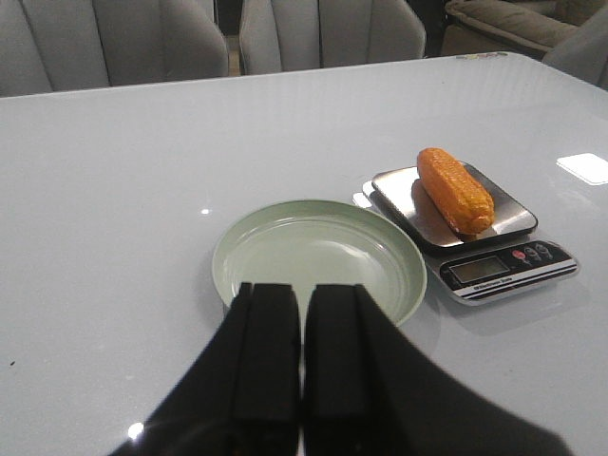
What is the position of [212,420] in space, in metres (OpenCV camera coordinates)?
(-0.014, 0.032, 0.070)

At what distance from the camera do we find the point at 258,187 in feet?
1.925

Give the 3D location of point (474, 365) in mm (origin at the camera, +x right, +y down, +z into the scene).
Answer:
(138, 129, 382)

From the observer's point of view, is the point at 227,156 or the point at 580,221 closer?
the point at 580,221

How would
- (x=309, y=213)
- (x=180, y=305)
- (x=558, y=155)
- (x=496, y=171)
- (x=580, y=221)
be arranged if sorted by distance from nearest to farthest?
(x=180, y=305) → (x=309, y=213) → (x=580, y=221) → (x=496, y=171) → (x=558, y=155)

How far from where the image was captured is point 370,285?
0.438m

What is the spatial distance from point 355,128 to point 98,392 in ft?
1.717

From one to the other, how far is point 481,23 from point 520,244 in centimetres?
161.7

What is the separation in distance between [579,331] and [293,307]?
0.408 m

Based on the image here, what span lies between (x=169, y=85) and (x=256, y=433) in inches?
33.81

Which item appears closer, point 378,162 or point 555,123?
point 378,162

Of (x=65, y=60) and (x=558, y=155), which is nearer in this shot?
(x=558, y=155)

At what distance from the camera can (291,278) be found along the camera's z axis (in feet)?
1.447

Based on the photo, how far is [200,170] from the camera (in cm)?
61.6

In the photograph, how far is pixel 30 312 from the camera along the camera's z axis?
41.2 centimetres

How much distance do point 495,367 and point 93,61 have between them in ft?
3.406

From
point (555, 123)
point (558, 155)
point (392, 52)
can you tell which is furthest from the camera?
point (392, 52)

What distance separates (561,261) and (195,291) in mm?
353

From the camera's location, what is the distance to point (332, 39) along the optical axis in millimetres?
1256

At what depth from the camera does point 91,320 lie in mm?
406

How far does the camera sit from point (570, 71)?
1.027 metres

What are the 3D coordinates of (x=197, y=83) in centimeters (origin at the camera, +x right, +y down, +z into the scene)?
(-20.1, -23.1, 87.4)

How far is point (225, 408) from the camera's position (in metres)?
0.073
